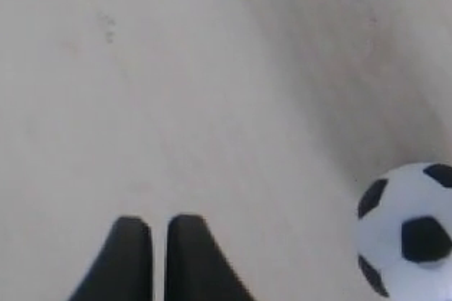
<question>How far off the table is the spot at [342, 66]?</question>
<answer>approximately 0.0 inches</answer>
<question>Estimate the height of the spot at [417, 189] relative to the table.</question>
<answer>approximately 1.2 inches</answer>
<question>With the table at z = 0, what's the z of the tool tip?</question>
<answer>approximately 3.1 inches</answer>
